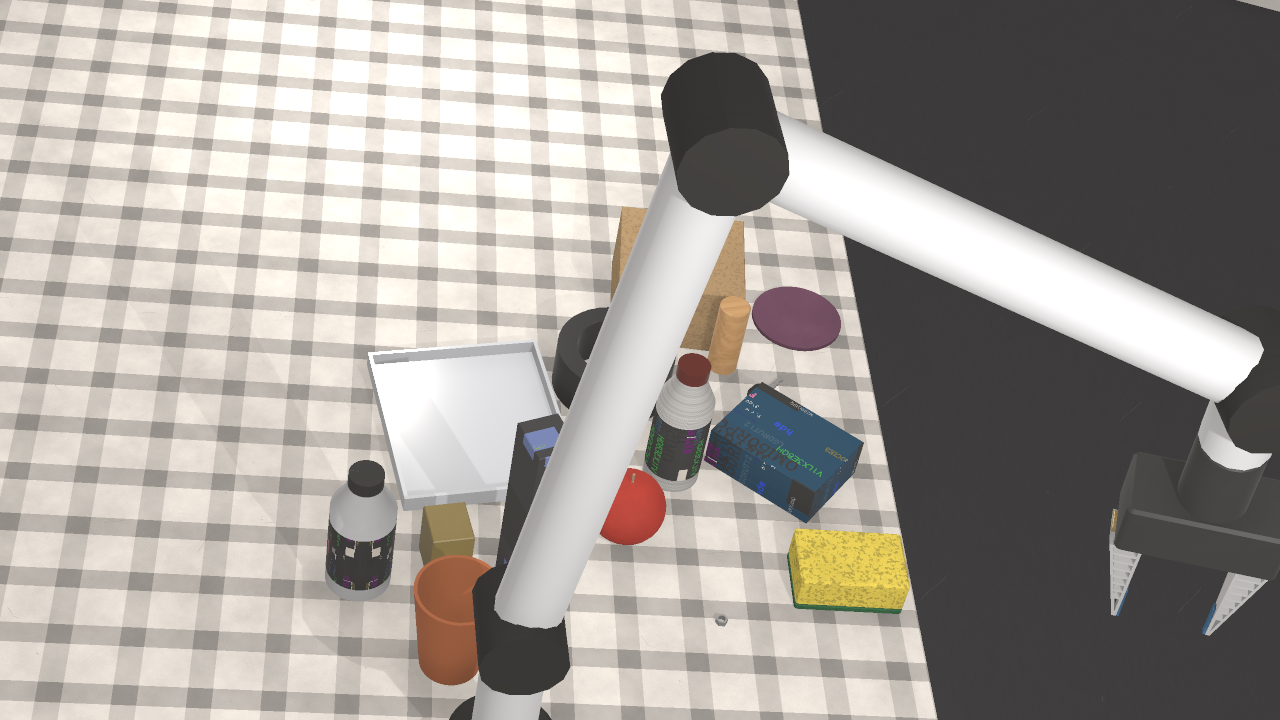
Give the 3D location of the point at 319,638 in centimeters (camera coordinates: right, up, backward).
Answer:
(-26.8, -23.3, -177.6)

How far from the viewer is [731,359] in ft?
6.774

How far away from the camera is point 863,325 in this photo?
3.239 meters

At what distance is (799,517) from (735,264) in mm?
278

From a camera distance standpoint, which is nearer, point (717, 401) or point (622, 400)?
point (622, 400)

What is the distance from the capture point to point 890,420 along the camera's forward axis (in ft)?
10.162

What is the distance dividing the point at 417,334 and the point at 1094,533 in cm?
129.8

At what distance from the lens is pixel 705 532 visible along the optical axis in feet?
6.321

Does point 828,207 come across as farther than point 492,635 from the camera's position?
No

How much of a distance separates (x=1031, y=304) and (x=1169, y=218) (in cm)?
229.6

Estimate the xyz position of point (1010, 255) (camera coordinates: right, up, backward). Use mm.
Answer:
(233, 66, -1333)

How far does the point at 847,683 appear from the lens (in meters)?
1.825

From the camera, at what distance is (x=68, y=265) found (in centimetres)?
205.4

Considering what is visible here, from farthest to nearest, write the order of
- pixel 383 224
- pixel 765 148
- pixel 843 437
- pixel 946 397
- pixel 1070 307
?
pixel 946 397 > pixel 383 224 > pixel 843 437 > pixel 1070 307 > pixel 765 148

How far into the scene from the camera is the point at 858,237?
4.318 feet

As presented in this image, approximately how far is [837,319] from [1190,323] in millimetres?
788

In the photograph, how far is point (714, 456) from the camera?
1.979 m
